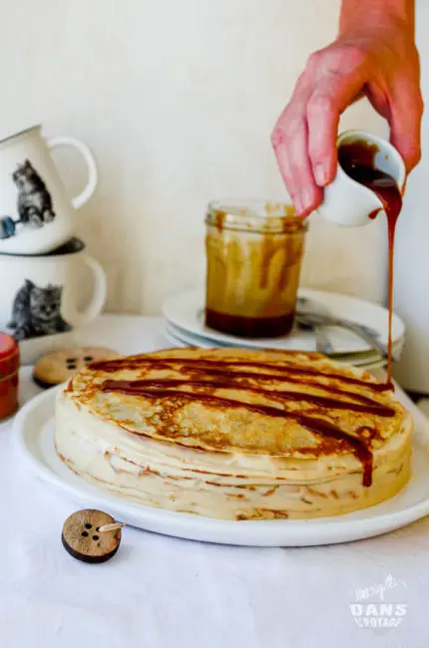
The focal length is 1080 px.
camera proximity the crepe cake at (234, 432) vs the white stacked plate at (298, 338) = crepe cake
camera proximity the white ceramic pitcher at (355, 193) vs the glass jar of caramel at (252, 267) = white ceramic pitcher
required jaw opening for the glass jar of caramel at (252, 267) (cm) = 7.5
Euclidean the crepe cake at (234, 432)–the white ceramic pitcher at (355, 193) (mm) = 172
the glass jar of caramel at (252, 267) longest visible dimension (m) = 0.110
